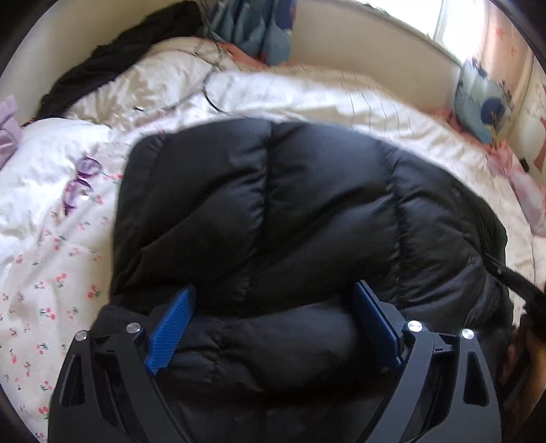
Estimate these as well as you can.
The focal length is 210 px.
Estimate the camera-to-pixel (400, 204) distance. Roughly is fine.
Maybe 118 mm.
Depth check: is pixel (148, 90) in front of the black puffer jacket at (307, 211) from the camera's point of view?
No.
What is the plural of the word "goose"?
The plural of "goose" is "geese".
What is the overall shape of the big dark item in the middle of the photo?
It is a wide, puffy, roughly rectangular shape with rounded edges.
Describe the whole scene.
A large, shiny black padded item, which looks like a puffer jacket, fills the middle of the view. It rests on pale fabric printed with small flowers, with a cream padded surface behind it. The fingers of a gripper reach in from the bottom of the photo.
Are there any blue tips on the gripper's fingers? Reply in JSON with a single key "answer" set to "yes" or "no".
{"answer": "yes"}
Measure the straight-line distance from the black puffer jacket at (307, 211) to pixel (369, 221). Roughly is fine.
I get 36 mm.
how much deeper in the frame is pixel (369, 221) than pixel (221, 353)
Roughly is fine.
Roughly 21 mm.
